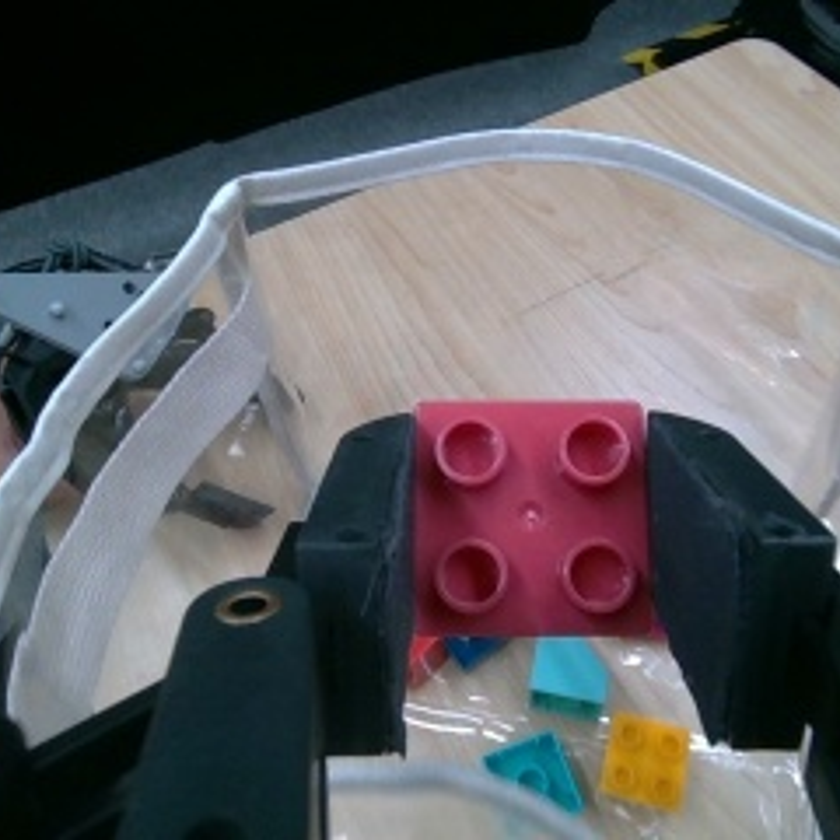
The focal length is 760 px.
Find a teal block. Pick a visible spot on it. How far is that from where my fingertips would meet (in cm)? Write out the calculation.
Where the fingertips would meet: pixel (524, 464), depth ~ 11.2 cm
Teal block: pixel (572, 677), depth ~ 31.1 cm
Ahead = object depth - fingertip depth = 31.1 - 11.2 = 19.9 cm
Right of the fingertips ~ 3.5 cm
Down from the fingertips ~ 9.9 cm
Total distance = sqrt(ahead**2 + right**2 + down**2) = sqrt(19.9**2 + 3.5**2 + 9.9**2) = 22.5 cm
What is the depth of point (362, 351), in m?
0.45
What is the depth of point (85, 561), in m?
0.22
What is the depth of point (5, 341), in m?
0.32
